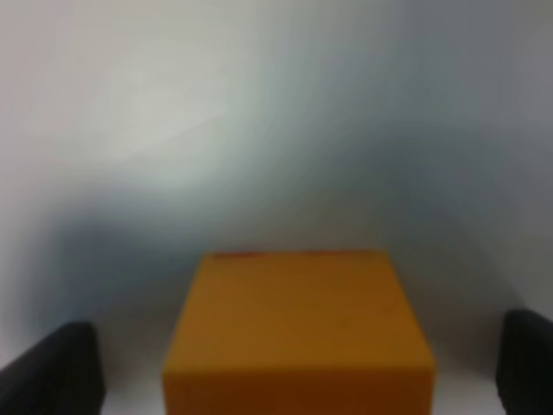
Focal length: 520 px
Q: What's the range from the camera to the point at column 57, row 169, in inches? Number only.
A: 4.0
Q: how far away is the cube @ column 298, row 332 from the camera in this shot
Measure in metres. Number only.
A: 0.085
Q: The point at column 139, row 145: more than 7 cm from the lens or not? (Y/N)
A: Y
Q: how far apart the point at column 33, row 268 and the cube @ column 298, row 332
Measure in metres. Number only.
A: 0.060
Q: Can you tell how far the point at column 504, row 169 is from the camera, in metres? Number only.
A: 0.099
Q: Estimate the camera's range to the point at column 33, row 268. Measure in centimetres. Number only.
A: 10.9
